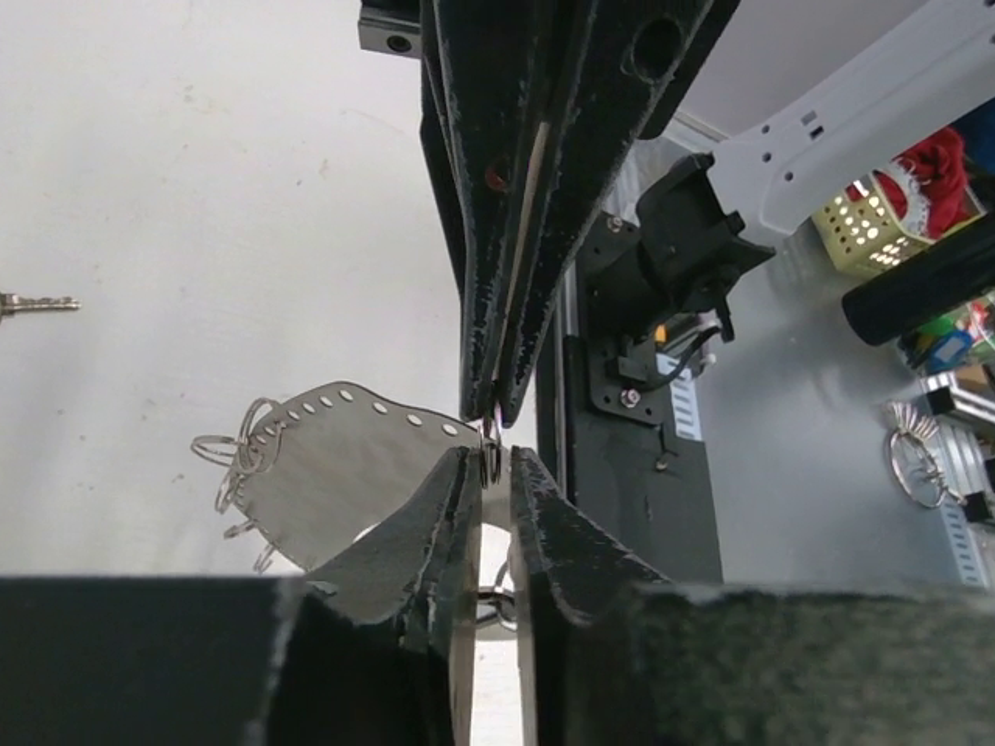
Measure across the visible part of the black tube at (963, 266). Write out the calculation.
True size: about 6.4 cm
Edge pixels: (949, 237), (978, 295)
Apparent size = sqrt((978 - 949)^2 + (295 - 237)^2) = 65 px
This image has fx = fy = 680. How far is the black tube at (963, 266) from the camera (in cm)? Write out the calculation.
Distance = focal length * true size / apparent size = 680 * 6.4 / 65 = 67.0 cm
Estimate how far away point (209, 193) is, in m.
0.411
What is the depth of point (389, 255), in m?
0.460
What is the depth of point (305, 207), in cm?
44.2
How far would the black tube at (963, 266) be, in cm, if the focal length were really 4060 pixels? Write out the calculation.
Distance = focal length * true size / apparent size = 4060 * 6.4 / 65 = 399.8 cm
